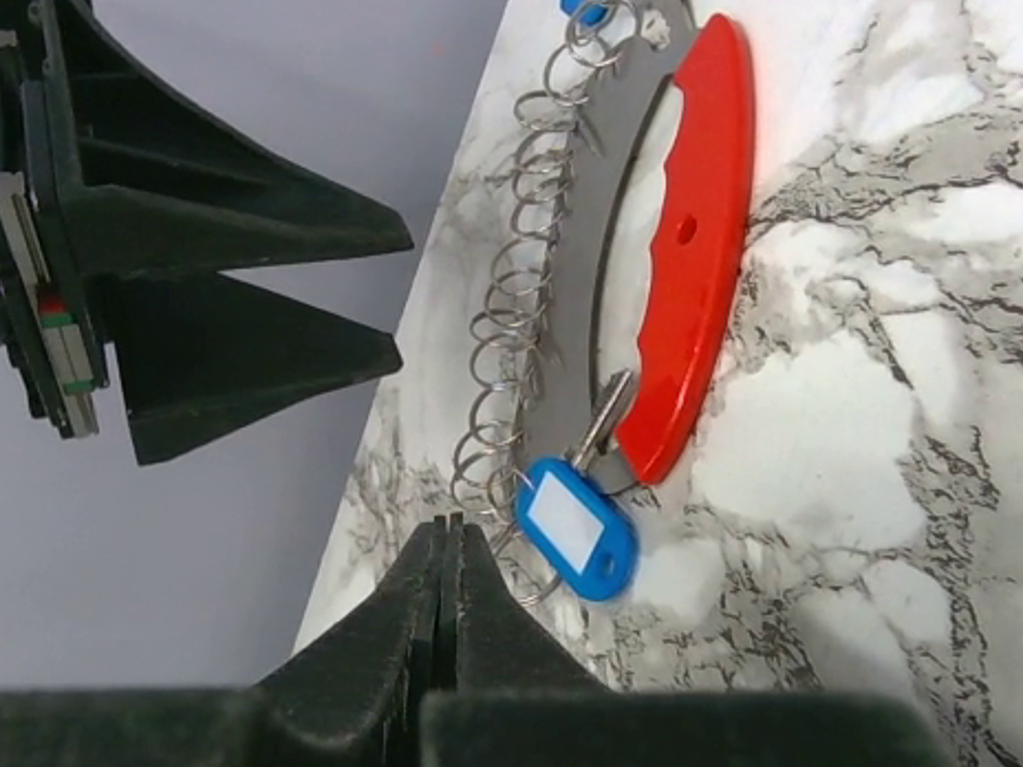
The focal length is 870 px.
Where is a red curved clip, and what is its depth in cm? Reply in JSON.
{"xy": [697, 245], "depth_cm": 19.6}
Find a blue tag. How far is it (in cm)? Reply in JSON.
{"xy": [580, 532], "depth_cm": 21.2}
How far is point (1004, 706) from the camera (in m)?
0.117
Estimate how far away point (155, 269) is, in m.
0.199
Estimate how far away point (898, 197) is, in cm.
15.5
